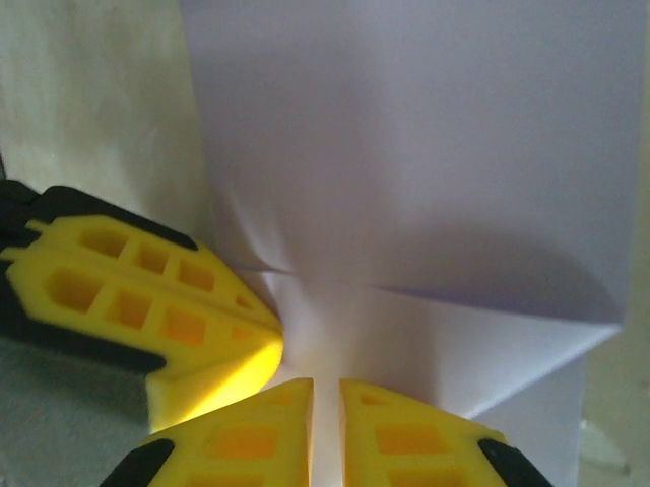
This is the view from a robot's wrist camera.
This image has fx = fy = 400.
Tell me which of the spot at pixel <215, 161> and the paper near <406, 132> sits nearer to the lens. the paper near <406, 132>
The paper near <406, 132> from the spot at pixel <511, 311>, distance? No need to be exact. 40mm
Now determine: the spot at pixel <301, 301> or the spot at pixel <506, 303>, which is farther from the camera? the spot at pixel <301, 301>
Guess how far the spot at pixel <378, 431> is from the lens. No need to be exact. 68mm
Quick one: depth of the spot at pixel <93, 178>? No need to be exact. 178mm
